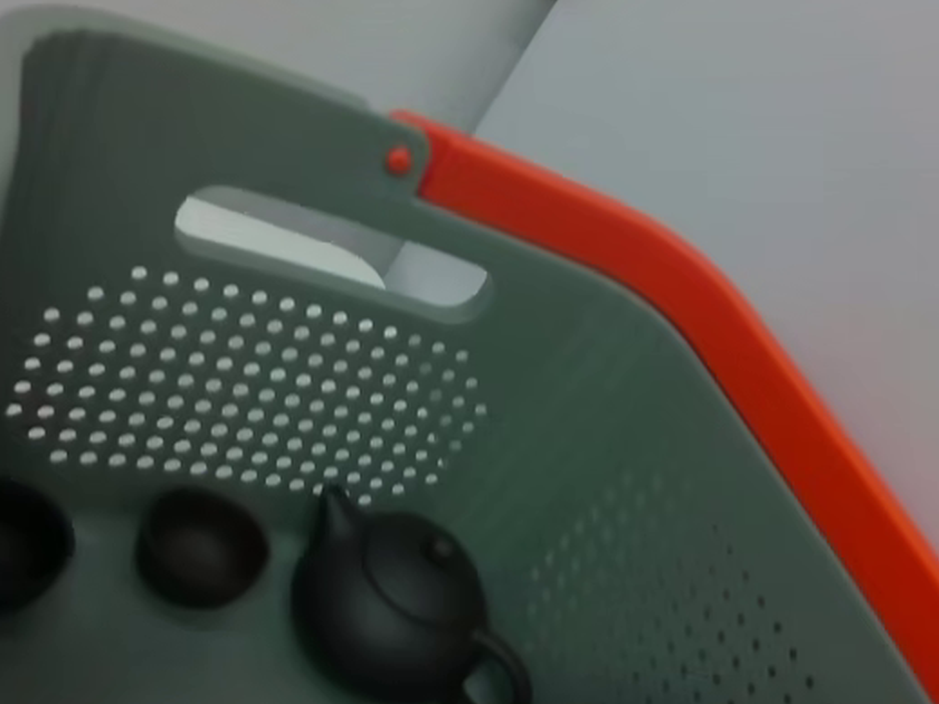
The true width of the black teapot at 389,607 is 0.086 m.
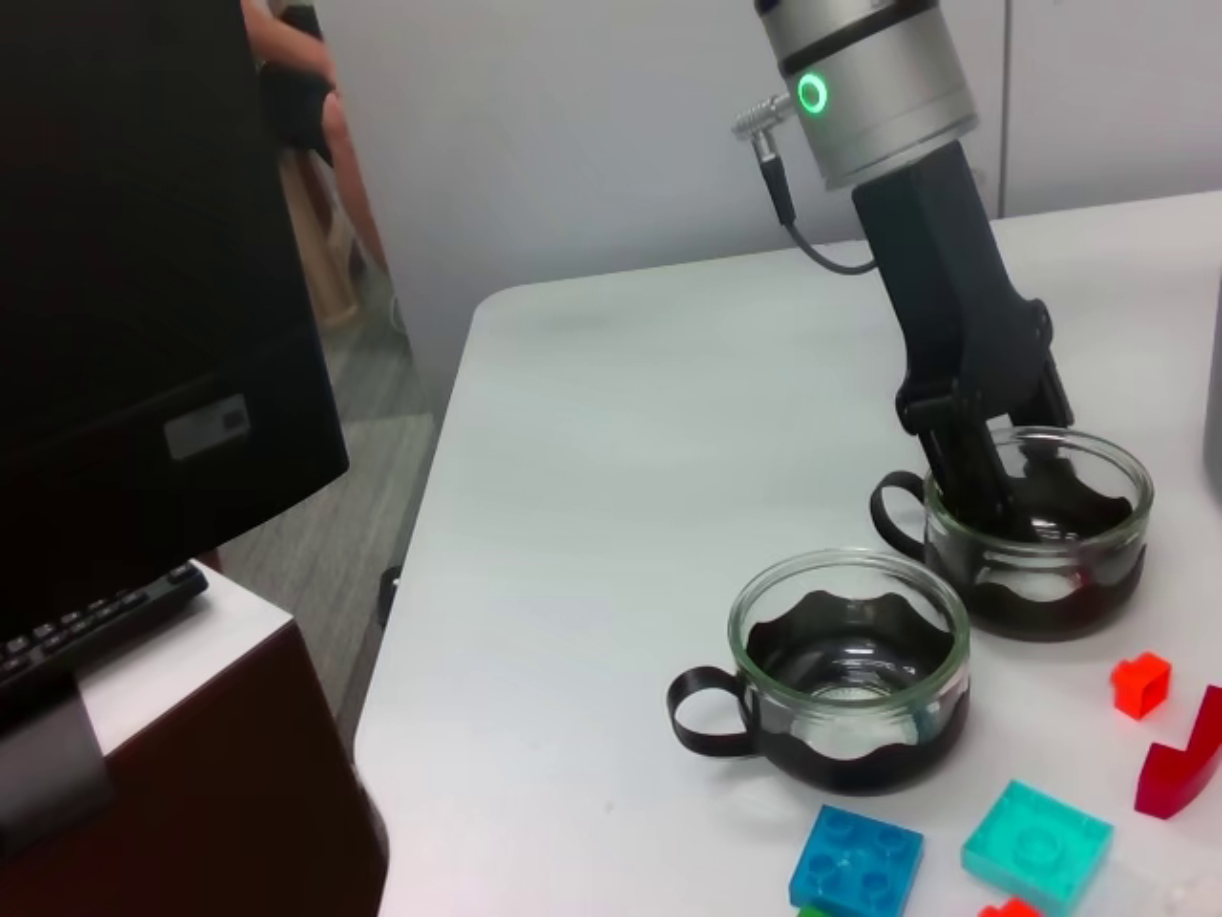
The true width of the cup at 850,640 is 0.076 m.
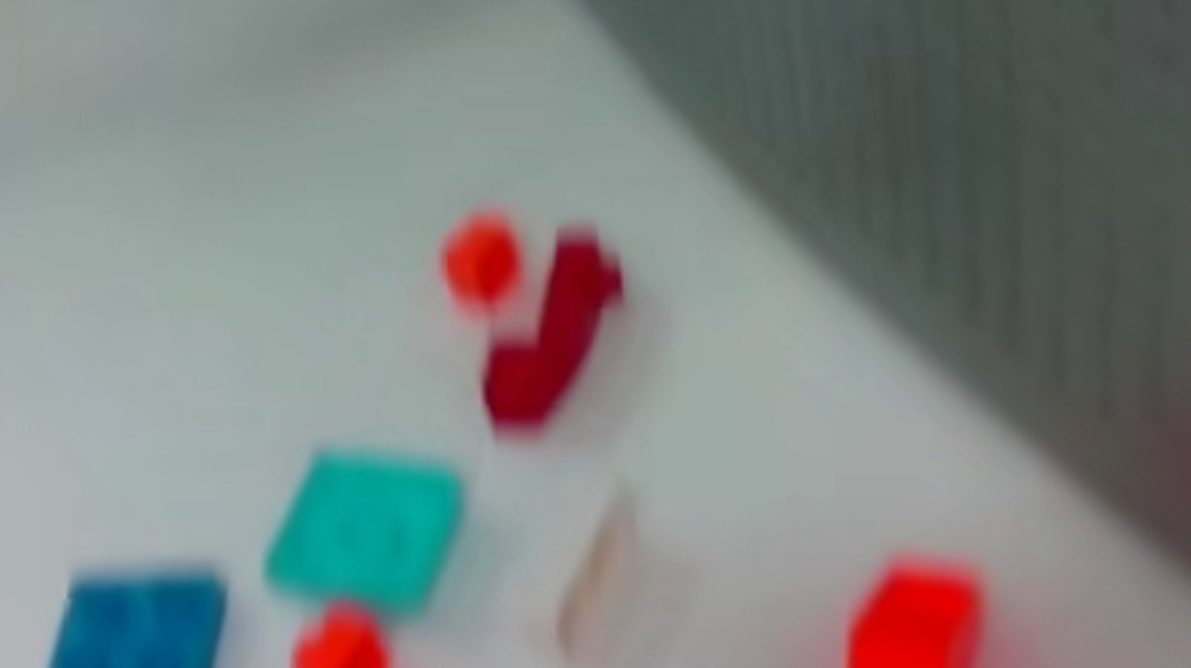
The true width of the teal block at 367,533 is 0.035 m.
